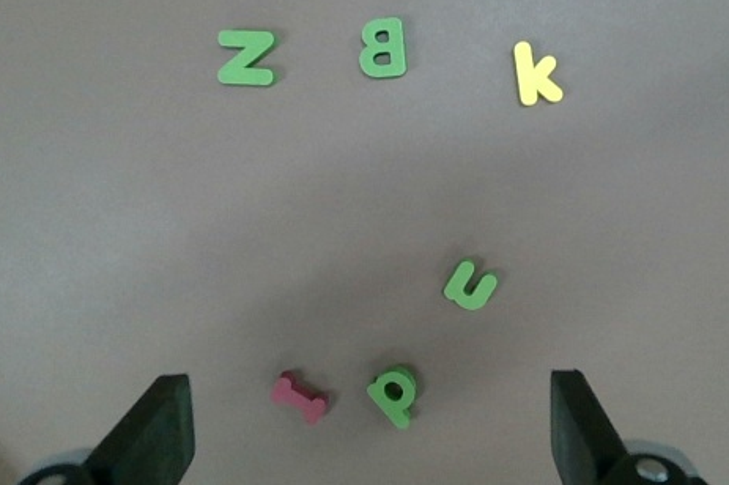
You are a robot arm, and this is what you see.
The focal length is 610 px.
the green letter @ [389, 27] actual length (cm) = 3.1
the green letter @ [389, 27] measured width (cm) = 2.1
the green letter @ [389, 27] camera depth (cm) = 32.6
